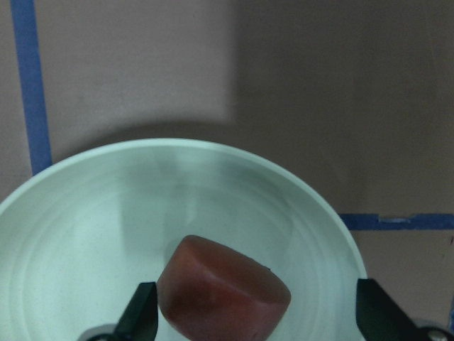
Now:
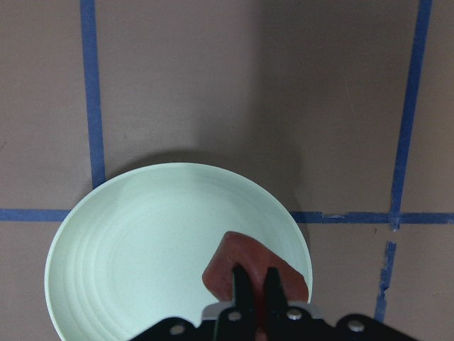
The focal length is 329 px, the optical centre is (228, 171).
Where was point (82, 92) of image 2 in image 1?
[8, 24]
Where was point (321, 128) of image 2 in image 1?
[386, 88]
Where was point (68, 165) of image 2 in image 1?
out of view
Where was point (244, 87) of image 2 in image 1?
[270, 18]
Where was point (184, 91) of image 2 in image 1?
[175, 24]
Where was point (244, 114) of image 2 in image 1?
[269, 63]
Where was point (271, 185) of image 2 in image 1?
[307, 175]
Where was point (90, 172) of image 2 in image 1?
[28, 154]
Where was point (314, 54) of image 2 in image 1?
out of view
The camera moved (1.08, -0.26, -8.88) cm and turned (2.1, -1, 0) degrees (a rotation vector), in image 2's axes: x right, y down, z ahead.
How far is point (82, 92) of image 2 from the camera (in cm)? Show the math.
Match in image 1: (8, 24)
Lens distortion: small
Without the rotation = (8, 24) rotated by (-2.1, 1, 0) degrees = (19, 40)
Parallax in x = 19 - 82 = -63 px
Pixels from centre = 19 - 228 = -209 px
Depth = (focal length * move right - pixels from centre * move ahead) / parallax = (329 * 1.08 - (-209) * (-8.88)) / (-63) = (355.32 - 1855.92) / (-63) = -1500.6 / (-63) = 23.8 cm
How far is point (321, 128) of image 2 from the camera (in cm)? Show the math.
Match in image 1: (386, 88)
Lens distortion: small
Without the rotation = (386, 88) rotated by (-2.1, 1, 0) degrees = (392, 100)
Parallax in x = 392 - 321 = 71 px
Pixels from centre = 392 - 228 = 164 px
Depth = (focal length * move right - pixels from centre * move ahead) / parallax = (329 * 1.08 - 164 * (-8.88)) / 71 = (355.32 - (-1456.32)) / 71 = 1811.64 / 71 = 25.5 cm
